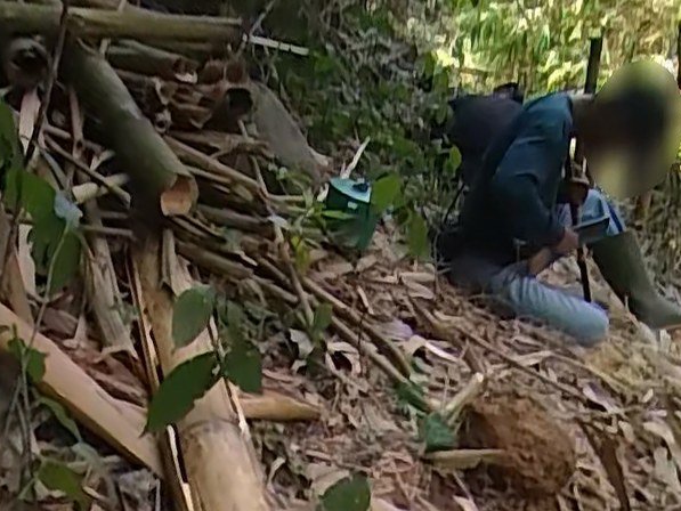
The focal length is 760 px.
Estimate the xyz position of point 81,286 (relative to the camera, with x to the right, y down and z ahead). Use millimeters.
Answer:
(-350, 42, 1024)

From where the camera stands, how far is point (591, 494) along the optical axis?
1.04m

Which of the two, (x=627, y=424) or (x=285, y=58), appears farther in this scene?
(x=285, y=58)

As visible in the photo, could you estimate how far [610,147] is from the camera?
2146 mm

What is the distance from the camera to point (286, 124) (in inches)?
71.36

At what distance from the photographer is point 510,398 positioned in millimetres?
1036

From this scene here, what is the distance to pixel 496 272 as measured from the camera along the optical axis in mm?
2042

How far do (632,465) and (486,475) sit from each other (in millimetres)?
477

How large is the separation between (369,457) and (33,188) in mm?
526

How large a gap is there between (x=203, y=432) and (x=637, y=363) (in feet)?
3.98

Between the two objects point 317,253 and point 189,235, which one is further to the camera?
point 317,253

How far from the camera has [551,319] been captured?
5.945ft

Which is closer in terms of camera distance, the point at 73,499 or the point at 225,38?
the point at 73,499

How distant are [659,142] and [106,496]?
2028 mm

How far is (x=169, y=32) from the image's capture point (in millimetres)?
1755

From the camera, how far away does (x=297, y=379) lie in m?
1.08

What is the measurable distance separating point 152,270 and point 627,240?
6.512ft

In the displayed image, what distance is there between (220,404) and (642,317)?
1739mm

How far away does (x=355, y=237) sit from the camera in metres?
1.57

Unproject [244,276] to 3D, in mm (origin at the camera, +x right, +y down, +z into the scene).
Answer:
(-157, 35, 1245)

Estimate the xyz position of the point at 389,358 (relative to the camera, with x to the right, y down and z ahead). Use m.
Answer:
(0.079, 0.165, 1.215)

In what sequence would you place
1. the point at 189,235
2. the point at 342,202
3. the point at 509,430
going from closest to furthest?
the point at 509,430, the point at 189,235, the point at 342,202

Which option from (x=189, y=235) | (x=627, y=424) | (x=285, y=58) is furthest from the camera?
(x=285, y=58)
